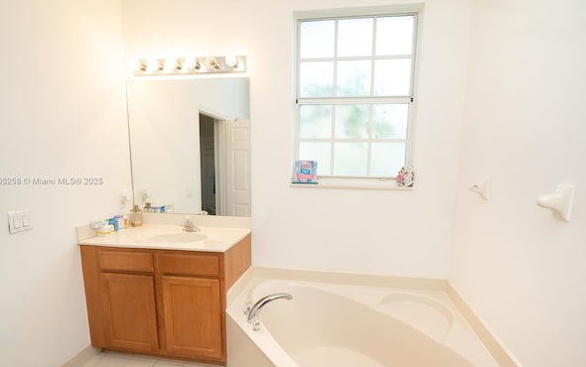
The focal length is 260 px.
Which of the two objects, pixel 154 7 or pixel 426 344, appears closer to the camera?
pixel 426 344

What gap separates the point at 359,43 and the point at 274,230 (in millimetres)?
1581

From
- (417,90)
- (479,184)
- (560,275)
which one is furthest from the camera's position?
(417,90)

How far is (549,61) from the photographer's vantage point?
3.32 feet

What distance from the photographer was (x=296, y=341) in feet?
6.06

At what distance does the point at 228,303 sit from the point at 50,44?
6.13ft

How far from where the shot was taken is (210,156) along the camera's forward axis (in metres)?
2.06

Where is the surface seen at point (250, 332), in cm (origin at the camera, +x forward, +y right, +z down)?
(144, -24, 83)

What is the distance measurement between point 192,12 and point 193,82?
51 centimetres

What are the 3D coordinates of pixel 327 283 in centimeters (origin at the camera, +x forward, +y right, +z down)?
(201, 27, 78)

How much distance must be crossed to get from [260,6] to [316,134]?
1005 mm

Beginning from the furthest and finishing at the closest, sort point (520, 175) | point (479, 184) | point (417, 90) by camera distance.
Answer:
point (417, 90) → point (479, 184) → point (520, 175)

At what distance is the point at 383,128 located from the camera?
1.97m

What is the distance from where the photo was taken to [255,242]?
6.79 feet

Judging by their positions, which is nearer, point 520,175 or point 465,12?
point 520,175

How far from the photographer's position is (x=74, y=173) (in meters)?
1.66

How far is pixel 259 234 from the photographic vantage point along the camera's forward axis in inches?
80.9

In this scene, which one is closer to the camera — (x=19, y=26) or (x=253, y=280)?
(x=19, y=26)

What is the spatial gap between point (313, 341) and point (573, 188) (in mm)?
1713

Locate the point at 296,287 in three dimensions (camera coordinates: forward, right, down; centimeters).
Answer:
(195, 3, 79)

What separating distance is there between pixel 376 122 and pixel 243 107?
1.03m

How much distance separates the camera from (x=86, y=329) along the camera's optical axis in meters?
1.76

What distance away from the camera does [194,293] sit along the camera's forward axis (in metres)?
1.62
